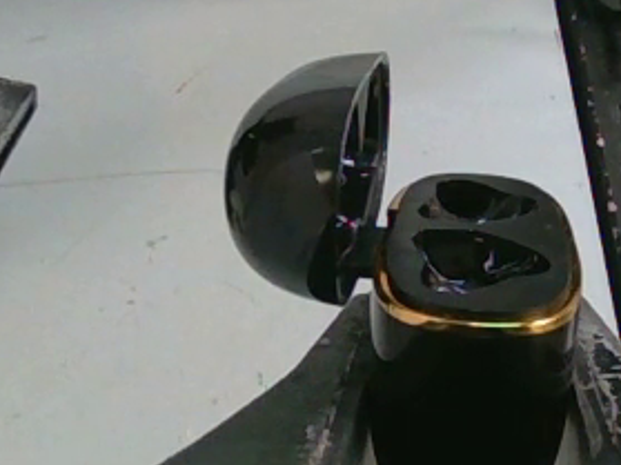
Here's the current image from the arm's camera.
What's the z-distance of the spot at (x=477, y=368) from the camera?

3.8 inches

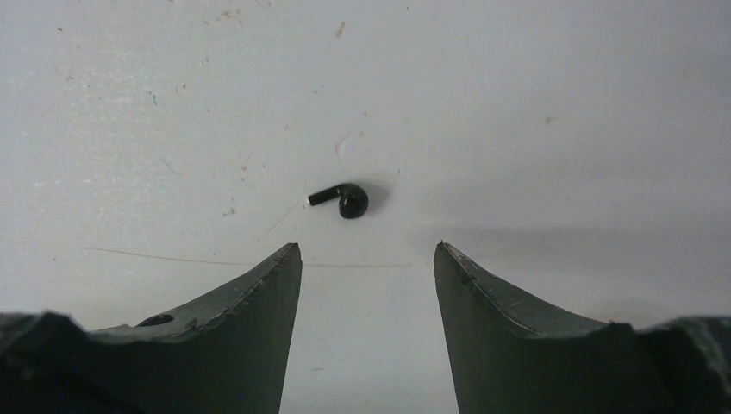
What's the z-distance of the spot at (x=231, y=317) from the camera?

3.0 inches

